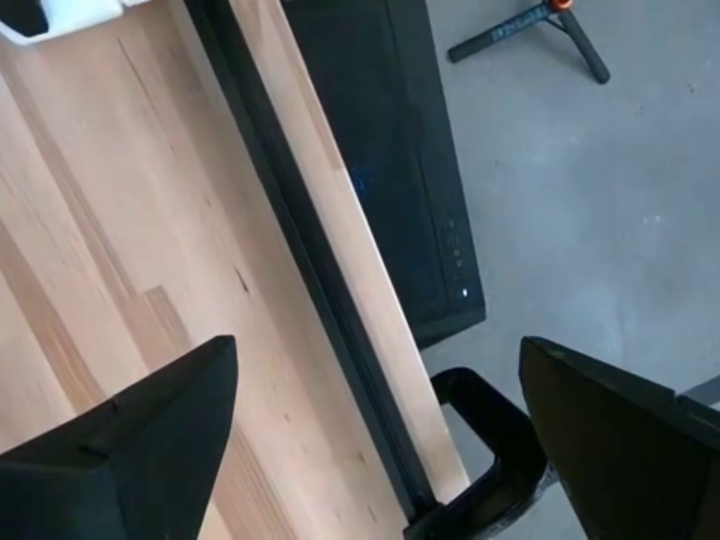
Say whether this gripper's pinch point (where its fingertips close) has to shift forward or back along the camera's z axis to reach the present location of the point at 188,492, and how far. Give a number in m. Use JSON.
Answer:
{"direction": "back", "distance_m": 0.032}

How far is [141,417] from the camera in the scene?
6.6 cm

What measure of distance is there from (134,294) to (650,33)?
53.65 inches

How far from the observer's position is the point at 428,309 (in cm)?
65.0

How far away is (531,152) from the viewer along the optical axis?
3.794ft

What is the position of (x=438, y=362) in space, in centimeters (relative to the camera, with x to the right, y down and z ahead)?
(18.7, 22.0, 117.0)

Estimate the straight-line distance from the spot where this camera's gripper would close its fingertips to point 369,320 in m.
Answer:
0.163

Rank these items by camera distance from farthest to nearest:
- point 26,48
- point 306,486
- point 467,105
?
point 467,105 → point 306,486 → point 26,48

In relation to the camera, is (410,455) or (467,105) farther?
(467,105)

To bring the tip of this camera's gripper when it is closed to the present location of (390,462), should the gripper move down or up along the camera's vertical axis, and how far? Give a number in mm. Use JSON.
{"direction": "down", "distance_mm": 94}

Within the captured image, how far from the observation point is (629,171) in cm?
120.7

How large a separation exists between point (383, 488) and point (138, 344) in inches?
6.46

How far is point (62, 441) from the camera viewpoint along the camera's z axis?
0.059 m

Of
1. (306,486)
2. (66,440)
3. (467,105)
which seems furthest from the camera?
(467,105)

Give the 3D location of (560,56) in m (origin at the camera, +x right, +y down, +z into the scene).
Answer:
(0.464, -0.498, 1.144)

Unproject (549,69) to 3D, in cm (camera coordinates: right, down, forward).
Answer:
(43.9, -46.6, 114.3)

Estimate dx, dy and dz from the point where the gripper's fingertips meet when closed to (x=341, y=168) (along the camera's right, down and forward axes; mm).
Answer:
(-16, -74, 155)

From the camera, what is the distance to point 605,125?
1183 mm

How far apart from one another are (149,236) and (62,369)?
0.277ft

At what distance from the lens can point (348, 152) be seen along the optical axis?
606 millimetres

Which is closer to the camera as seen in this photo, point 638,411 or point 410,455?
point 638,411

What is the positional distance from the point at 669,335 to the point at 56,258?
140.9 centimetres

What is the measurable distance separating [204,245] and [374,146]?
39.7cm

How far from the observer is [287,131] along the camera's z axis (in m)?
0.254

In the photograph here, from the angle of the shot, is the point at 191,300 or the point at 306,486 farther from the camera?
the point at 306,486

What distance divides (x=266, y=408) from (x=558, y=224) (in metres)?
1.073

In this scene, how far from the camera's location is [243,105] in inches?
9.59
